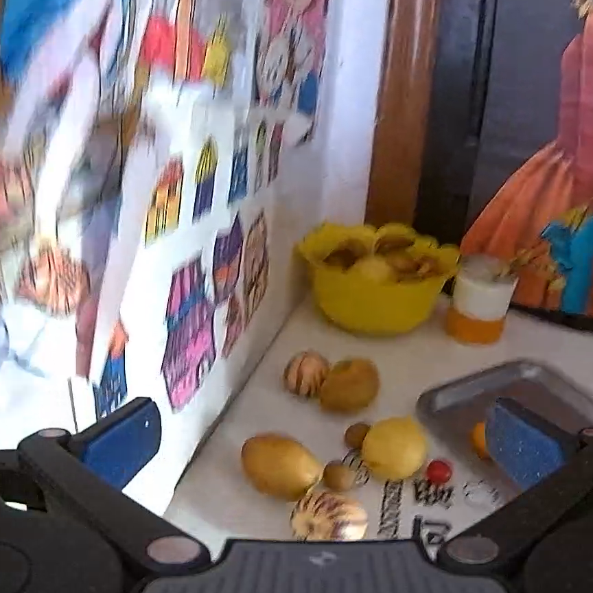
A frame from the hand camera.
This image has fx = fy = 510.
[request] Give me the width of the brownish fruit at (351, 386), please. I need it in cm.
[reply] 6
